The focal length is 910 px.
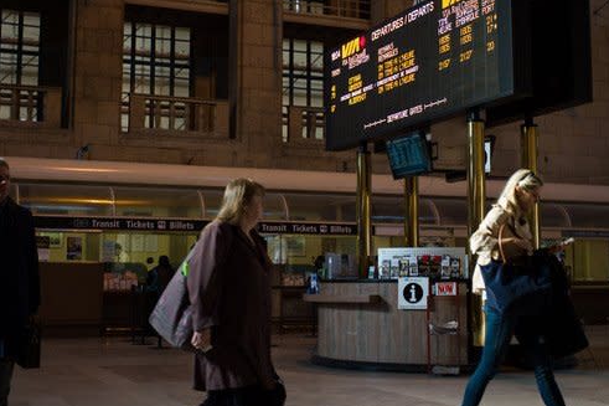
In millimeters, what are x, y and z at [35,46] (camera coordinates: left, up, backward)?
(7531, 4374, -25511)

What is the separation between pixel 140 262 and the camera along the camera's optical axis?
2245 centimetres

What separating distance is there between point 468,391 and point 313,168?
18572 mm

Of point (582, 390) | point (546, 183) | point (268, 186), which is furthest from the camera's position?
point (546, 183)

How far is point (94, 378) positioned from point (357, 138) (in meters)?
5.39

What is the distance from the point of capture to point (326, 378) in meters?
11.5

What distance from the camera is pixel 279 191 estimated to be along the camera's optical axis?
73.1ft

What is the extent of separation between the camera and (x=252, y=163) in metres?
24.2

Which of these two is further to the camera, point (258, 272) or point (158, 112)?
point (158, 112)

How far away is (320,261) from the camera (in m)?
21.2

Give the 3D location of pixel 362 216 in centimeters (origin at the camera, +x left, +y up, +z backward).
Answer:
(-92, -21, -1439)

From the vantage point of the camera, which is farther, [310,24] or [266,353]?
[310,24]

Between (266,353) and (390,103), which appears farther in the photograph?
(390,103)

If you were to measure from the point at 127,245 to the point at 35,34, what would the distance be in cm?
749

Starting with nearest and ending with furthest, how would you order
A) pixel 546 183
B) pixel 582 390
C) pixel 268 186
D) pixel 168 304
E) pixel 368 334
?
pixel 168 304 → pixel 582 390 → pixel 368 334 → pixel 268 186 → pixel 546 183

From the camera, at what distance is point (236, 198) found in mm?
5429

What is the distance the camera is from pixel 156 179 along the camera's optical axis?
21.3 meters

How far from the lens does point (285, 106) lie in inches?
1068

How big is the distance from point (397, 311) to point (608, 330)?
10.4 m

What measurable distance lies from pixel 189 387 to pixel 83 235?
39.1ft

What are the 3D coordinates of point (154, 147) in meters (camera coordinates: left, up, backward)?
(3.88, 1.45, -23.61)

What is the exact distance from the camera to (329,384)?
1074 cm

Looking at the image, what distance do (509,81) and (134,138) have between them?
14517 mm
